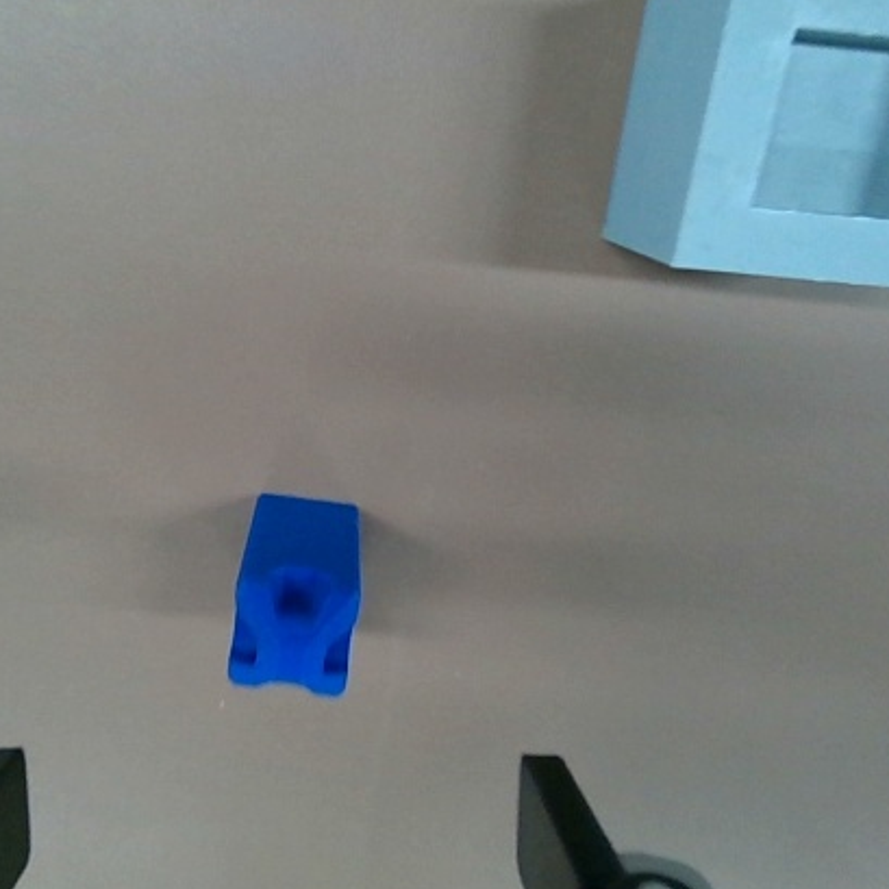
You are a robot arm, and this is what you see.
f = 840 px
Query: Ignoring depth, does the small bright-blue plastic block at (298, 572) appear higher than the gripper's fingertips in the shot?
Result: yes
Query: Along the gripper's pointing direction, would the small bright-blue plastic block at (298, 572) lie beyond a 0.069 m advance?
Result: yes
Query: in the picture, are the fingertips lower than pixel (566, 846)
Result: no
